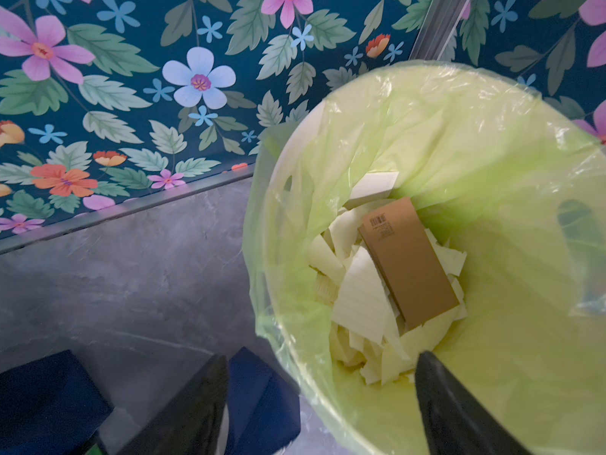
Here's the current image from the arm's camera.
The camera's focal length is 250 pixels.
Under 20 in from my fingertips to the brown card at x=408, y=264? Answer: Yes.
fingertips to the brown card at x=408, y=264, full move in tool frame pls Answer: 4.3 in right, then 3.7 in down, then 7.6 in forward.
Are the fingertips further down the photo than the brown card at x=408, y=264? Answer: Yes.
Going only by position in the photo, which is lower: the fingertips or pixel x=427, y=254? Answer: The fingertips.
